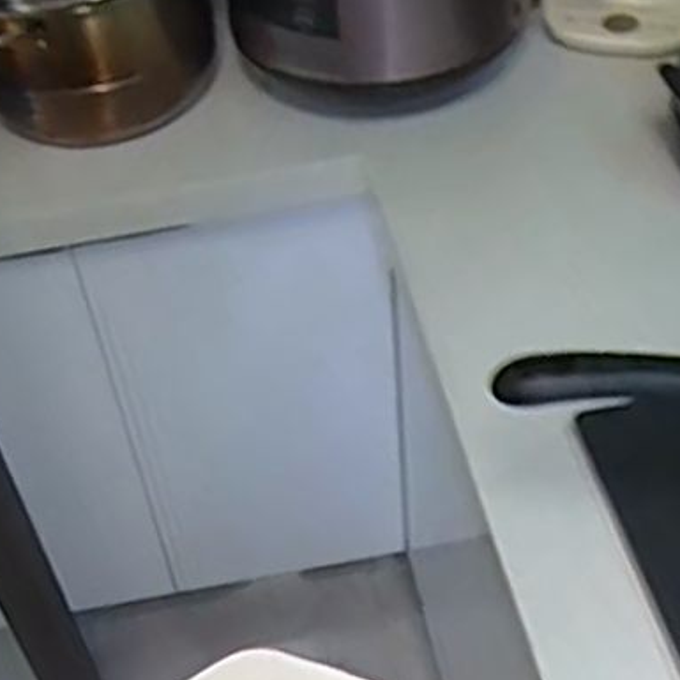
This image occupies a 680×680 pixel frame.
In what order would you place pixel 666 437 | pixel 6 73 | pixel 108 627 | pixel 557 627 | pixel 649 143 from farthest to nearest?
1. pixel 108 627
2. pixel 649 143
3. pixel 6 73
4. pixel 666 437
5. pixel 557 627

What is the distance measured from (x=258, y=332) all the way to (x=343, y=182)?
0.738 feet

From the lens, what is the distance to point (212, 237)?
1091 millimetres

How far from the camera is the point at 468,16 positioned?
1050 millimetres

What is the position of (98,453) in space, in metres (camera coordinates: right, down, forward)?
(-0.295, 0.137, 1.357)

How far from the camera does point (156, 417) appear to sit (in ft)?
4.345

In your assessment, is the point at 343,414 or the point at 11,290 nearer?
the point at 11,290

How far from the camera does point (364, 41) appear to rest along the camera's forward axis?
3.336ft

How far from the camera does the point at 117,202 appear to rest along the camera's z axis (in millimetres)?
1008

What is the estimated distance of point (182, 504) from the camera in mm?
1441

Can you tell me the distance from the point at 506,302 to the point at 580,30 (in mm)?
295

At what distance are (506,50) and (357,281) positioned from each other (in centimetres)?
28.8

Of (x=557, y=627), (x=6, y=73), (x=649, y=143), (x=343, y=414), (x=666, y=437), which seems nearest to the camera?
(x=557, y=627)

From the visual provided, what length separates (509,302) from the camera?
1.226 meters

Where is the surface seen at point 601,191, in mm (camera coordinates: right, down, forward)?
(268, -154, 1173)

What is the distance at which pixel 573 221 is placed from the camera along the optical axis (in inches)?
46.83

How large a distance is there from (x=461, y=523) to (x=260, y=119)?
27.63 inches

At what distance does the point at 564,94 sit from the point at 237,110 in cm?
32.2

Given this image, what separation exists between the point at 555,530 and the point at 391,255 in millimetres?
490

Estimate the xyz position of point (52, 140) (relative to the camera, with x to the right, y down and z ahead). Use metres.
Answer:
(-0.276, -0.192, 1.055)

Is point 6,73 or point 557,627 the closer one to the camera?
point 557,627

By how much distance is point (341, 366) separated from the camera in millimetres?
1320

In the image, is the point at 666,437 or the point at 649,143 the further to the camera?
the point at 649,143
